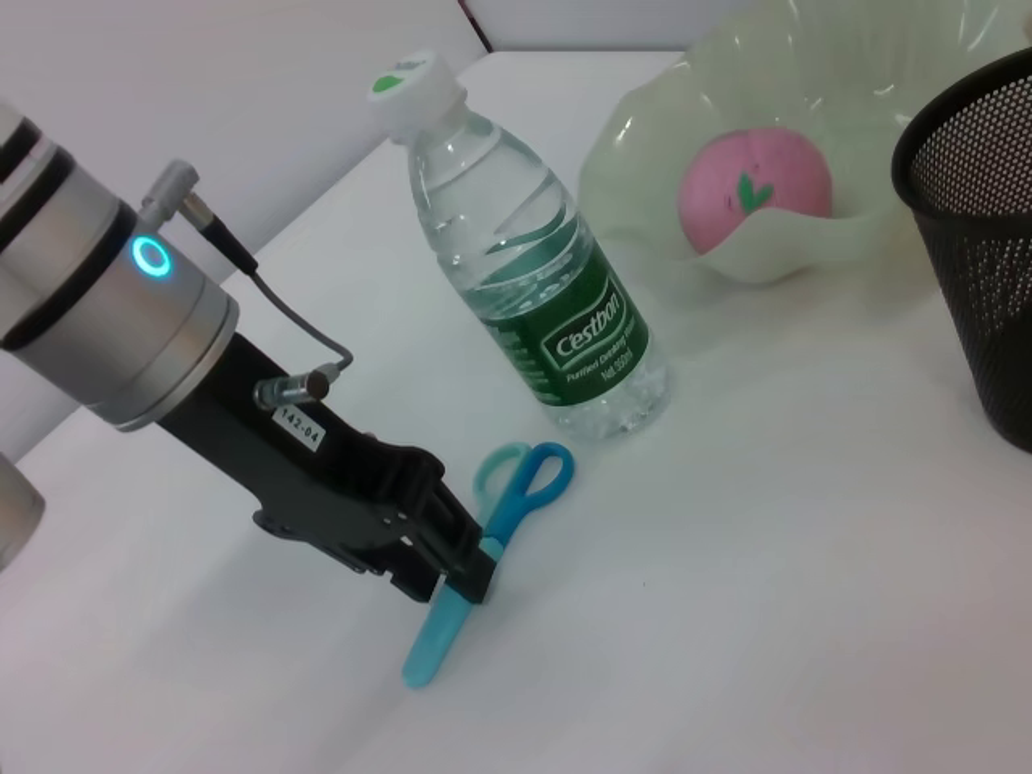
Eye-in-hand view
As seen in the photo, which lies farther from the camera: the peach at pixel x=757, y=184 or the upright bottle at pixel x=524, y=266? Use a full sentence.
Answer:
Out of the peach at pixel x=757, y=184 and the upright bottle at pixel x=524, y=266, the one further from the camera is the peach.
